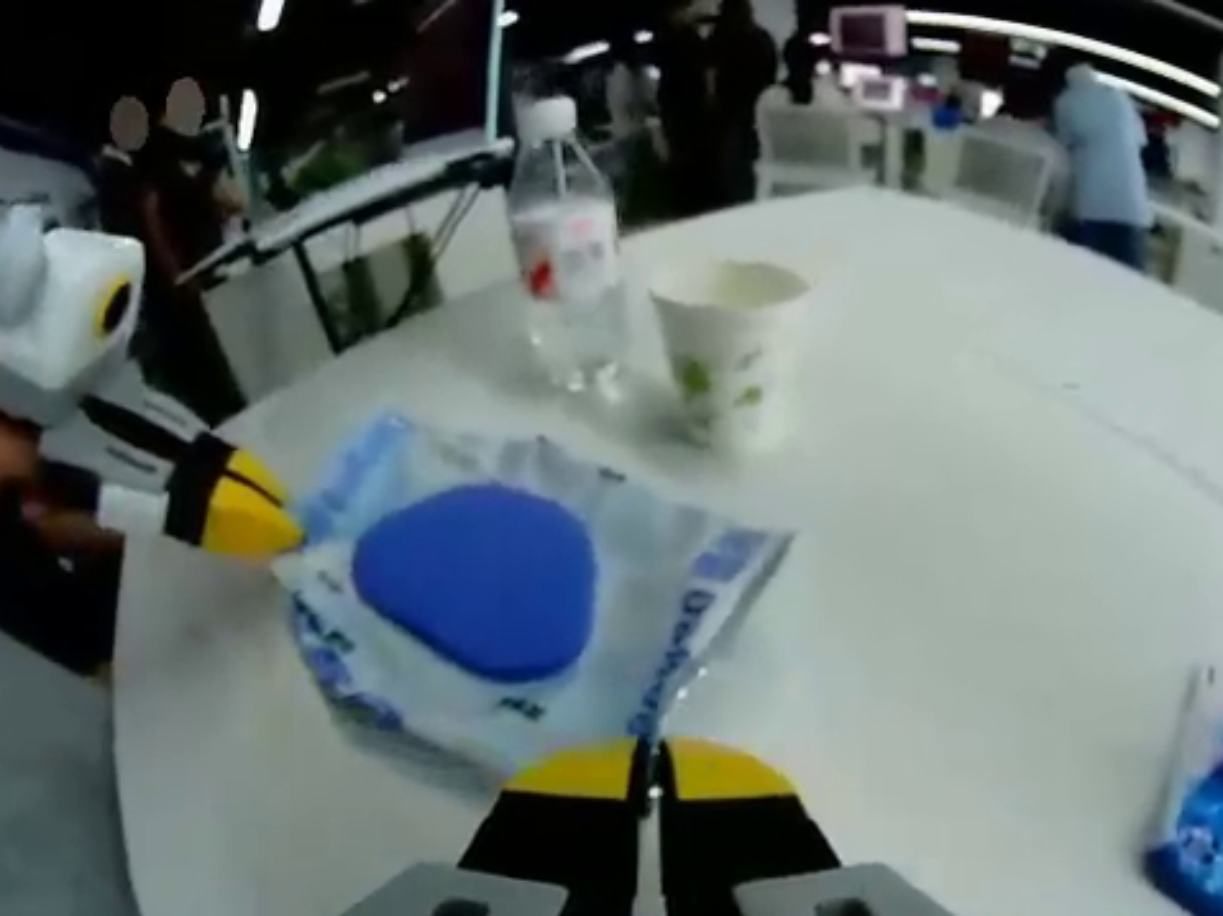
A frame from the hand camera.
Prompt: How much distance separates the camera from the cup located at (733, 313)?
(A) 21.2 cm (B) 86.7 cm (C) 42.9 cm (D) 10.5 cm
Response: (A) 21.2 cm

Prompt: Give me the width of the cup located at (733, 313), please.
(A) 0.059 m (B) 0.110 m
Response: (A) 0.059 m

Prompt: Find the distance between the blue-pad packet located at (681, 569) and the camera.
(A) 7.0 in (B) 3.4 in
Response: (A) 7.0 in

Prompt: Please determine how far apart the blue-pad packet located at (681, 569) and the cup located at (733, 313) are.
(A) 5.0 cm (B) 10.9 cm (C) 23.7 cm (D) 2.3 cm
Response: (B) 10.9 cm

